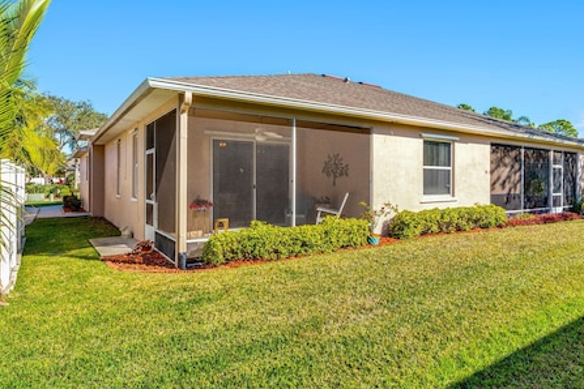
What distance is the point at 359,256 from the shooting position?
7243 millimetres

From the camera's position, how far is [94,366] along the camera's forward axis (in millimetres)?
3350

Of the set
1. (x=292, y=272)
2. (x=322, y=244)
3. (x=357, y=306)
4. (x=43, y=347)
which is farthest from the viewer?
(x=322, y=244)

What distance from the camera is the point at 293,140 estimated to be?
8.06 meters

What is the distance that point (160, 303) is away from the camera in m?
4.94

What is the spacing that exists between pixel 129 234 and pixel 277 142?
4.43 metres

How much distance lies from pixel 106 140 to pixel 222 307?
11.4m

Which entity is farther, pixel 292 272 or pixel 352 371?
pixel 292 272

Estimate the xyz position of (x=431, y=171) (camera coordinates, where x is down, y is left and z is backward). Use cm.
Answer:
(-65, -396, -1049)

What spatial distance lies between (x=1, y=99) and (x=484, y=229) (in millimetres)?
10903

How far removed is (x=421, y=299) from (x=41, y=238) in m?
9.67

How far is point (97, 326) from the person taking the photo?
422 centimetres

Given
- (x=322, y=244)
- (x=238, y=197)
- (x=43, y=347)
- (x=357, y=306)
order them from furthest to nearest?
(x=238, y=197)
(x=322, y=244)
(x=357, y=306)
(x=43, y=347)

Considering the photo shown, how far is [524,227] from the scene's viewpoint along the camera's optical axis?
10.8 meters

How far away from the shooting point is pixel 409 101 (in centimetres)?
1329

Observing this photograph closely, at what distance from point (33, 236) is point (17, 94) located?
6.79 meters

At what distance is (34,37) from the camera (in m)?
5.21

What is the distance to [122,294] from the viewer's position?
17.6 ft

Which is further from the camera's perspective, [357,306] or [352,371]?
[357,306]

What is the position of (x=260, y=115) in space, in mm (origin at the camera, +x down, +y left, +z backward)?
(-1567, 578, -7728)

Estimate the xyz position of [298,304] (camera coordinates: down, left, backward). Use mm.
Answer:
(1321, -103, -4684)

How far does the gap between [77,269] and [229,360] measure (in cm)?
454

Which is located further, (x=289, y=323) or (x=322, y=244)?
(x=322, y=244)
